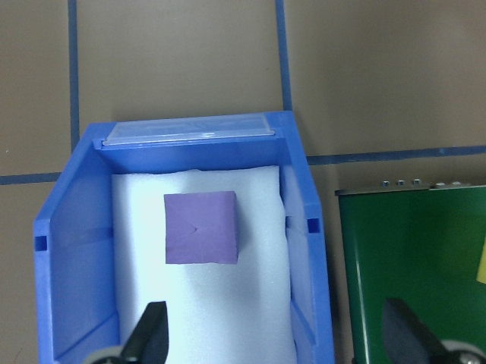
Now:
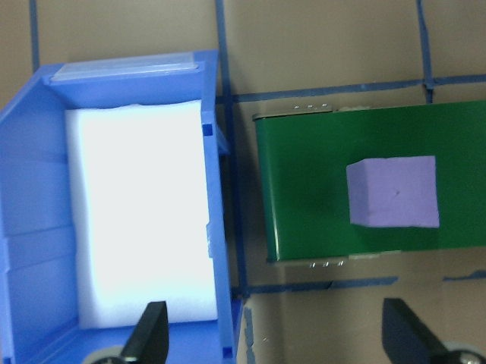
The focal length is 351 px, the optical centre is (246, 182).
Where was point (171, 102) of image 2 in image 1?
[233, 167]
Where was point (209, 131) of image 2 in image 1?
[315, 227]
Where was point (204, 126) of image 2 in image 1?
[309, 221]
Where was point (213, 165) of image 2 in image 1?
[320, 267]
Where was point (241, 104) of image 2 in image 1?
hidden
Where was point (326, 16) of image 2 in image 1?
[401, 73]
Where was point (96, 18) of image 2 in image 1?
[144, 68]
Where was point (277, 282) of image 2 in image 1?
out of view
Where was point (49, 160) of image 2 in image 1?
[98, 237]
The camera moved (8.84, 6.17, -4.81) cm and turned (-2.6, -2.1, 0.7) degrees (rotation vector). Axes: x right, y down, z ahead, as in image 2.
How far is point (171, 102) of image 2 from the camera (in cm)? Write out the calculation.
Match in image 1: (233, 167)
Lens distortion: small
Without the rotation = (233, 167) rotated by (2.6, 2.1, -0.7) degrees = (246, 151)
Parallax in x = 246 - 171 = 75 px
Pixels from centre = 246 - 246 = 0 px
Depth = (focal length * move right - pixels from centre * move ahead) / parallax = (351 * 8.84 - 0 * (-4.81)) / 75 = (3102.84 - 0) / 75 = 3102.84 / 75 = 41.4 cm
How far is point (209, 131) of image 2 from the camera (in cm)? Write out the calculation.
Match in image 1: (315, 227)
Lens distortion: small
Without the rotation = (315, 227) rotated by (2.6, 2.1, -0.7) degrees = (329, 210)
Parallax in x = 329 - 209 = 120 px
Pixels from centre = 329 - 246 = 83 px
Depth = (focal length * move right - pixels from centre * move ahead) / parallax = (351 * 8.84 - 83 * (-4.81)) / 120 = (3102.84 - (-399.23)) / 120 = 3502.07 / 120 = 29.2 cm
